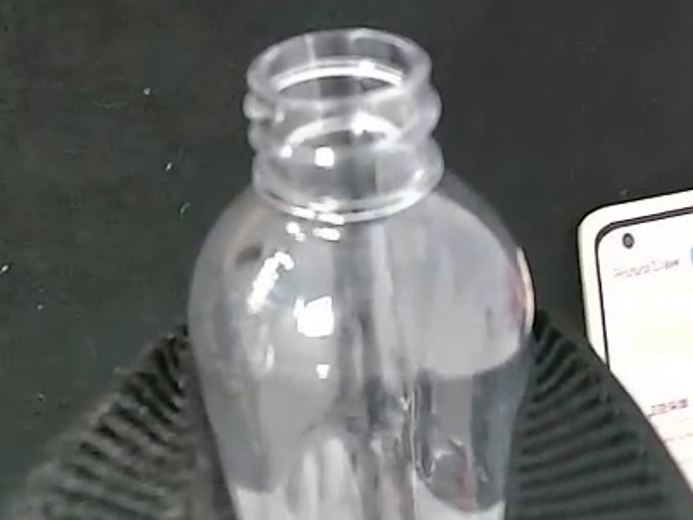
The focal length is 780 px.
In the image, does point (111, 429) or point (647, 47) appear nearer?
point (111, 429)

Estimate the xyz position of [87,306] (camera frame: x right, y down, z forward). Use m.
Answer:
(-0.070, 0.012, 0.216)

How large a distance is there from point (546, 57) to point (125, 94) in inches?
4.67

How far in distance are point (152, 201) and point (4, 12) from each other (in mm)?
59

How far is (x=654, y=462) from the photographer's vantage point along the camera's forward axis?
0.092 m

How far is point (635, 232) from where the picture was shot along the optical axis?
23.4cm

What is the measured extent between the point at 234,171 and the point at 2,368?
0.080 metres

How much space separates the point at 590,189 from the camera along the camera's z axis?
234 millimetres

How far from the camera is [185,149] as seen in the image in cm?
21.2

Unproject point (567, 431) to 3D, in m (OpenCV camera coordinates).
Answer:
(0.028, 0.022, 0.101)

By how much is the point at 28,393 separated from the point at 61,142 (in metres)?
0.068

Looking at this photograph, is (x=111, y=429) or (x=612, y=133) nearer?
(x=111, y=429)

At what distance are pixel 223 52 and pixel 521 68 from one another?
0.085 metres

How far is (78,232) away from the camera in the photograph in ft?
0.695

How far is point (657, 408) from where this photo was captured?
0.246 meters

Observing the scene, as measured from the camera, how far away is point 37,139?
0.206 m

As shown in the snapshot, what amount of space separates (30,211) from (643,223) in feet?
0.571

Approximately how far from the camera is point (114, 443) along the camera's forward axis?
100mm

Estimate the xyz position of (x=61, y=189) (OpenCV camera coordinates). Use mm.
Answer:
(-75, -19, 209)

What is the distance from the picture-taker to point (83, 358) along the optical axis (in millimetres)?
218
